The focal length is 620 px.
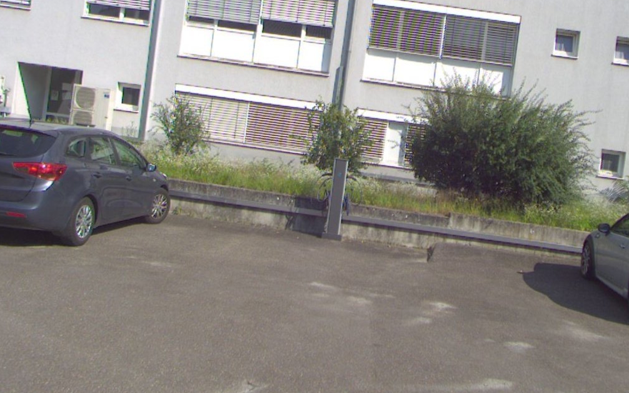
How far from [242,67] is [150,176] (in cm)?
792

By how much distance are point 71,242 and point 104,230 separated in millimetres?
1620

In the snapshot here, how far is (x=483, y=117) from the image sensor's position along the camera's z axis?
12.9 meters

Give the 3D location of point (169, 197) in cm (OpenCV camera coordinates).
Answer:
(-249, 2, 1091)

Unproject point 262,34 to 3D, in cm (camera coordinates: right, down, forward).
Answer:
(-146, -445, 1753)

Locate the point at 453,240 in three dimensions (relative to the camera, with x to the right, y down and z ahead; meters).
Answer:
(2.70, 0.83, 11.80)

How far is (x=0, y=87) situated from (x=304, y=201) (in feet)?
35.0

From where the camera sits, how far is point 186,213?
12.2 m

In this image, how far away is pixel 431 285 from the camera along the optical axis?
8365 millimetres

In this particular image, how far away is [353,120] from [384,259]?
603 cm

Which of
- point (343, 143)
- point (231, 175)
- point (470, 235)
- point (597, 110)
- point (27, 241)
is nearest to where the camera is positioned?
point (27, 241)

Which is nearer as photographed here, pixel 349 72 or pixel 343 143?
pixel 343 143

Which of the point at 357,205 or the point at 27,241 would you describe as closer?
the point at 27,241

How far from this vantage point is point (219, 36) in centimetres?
1767

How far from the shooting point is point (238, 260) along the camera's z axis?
8423mm

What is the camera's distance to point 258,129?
17604mm

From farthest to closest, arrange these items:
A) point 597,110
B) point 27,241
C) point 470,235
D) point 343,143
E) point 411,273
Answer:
point 597,110
point 343,143
point 470,235
point 411,273
point 27,241

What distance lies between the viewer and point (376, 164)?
56.4 ft

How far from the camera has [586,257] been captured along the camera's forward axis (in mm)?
10093

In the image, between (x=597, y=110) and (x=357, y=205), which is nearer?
(x=357, y=205)

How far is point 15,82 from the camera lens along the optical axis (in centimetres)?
1813

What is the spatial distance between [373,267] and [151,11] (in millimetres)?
11833

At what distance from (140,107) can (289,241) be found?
29.3 ft
